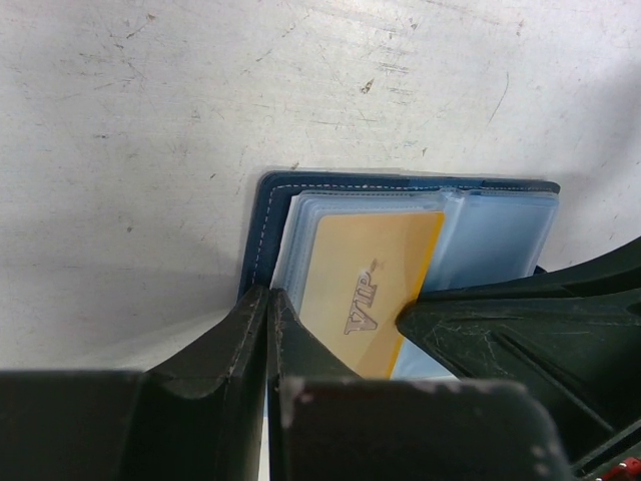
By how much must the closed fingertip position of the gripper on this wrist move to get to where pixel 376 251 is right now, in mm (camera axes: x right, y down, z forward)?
(38, -15, 11)

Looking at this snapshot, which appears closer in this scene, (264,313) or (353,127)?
(264,313)

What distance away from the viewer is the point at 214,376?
73 millimetres

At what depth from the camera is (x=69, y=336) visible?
121mm

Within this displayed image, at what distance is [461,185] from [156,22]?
5.07 inches

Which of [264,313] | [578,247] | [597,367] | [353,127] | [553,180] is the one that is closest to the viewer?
[264,313]

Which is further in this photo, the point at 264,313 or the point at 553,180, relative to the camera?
the point at 553,180

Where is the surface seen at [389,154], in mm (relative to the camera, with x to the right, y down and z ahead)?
(24, -30, 155)

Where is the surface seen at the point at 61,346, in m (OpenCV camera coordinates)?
(-0.077, 0.031, 0.121)

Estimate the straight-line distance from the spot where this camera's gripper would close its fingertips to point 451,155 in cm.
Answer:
8.9

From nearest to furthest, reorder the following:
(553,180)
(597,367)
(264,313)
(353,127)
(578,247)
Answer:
(264,313) → (353,127) → (597,367) → (553,180) → (578,247)

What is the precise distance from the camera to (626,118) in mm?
230

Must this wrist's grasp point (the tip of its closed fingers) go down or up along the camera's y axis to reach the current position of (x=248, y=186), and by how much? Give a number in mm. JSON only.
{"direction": "up", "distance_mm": 35}

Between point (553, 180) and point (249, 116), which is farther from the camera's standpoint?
point (553, 180)

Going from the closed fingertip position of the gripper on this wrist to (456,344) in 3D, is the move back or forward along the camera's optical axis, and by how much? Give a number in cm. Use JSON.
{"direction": "forward", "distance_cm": 2.5}

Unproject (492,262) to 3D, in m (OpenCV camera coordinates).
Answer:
(0.076, 0.010, 0.202)

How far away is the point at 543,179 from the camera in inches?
8.47

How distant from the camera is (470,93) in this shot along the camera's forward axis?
0.16 meters

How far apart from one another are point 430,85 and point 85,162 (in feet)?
0.36

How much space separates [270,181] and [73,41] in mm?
63

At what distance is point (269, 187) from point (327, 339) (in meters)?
0.07

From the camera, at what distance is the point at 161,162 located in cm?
11.3

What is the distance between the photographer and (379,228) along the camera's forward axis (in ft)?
0.51

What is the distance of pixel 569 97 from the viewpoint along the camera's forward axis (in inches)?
7.70

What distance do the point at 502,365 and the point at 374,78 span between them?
4.55 inches

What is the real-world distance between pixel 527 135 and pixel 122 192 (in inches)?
6.50

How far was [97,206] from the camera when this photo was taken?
109mm
